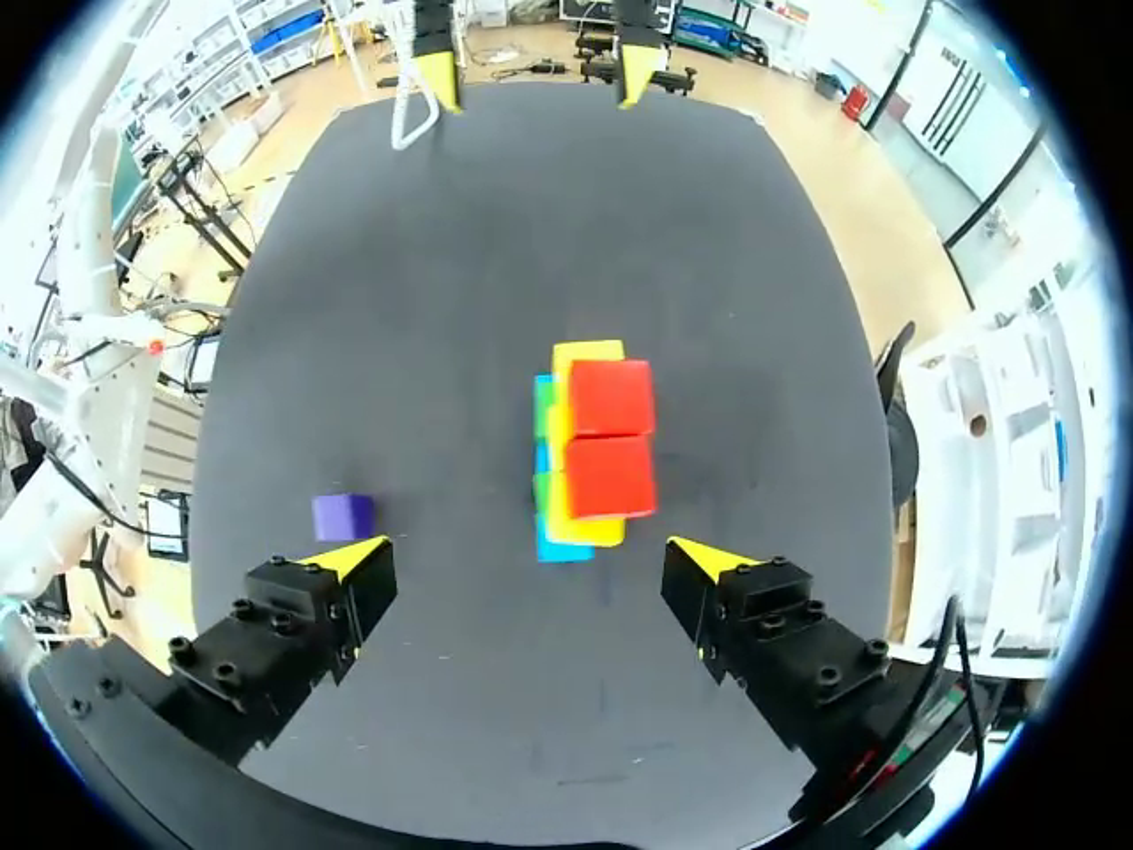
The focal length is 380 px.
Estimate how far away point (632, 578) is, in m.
0.227
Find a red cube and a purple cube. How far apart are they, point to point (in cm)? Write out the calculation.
Red cube: pixel (611, 390), depth ≈ 13.9 cm
Purple cube: pixel (344, 514), depth ≈ 20.8 cm
Gap across the image ≈ 16.8 cm
Depth gap = 20.8 − 13.9 = 6.9 cm
Distance = √(gap across the image² + depth gap²) = √(16.8² + 6.9²) = 18.2 cm
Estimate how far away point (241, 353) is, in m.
0.274
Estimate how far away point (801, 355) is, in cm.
27.2
